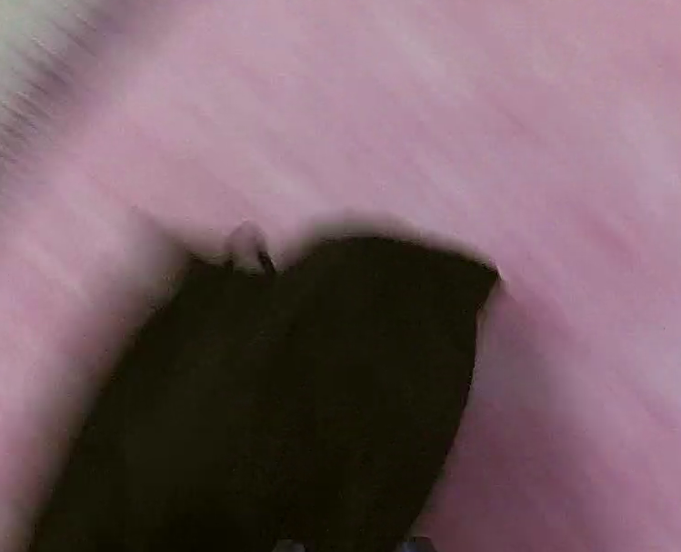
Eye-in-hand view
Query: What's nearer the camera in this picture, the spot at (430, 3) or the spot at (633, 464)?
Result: The spot at (633, 464).
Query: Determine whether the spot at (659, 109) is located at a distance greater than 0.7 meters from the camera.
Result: No.
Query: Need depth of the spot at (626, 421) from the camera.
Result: Approx. 0.298 meters.
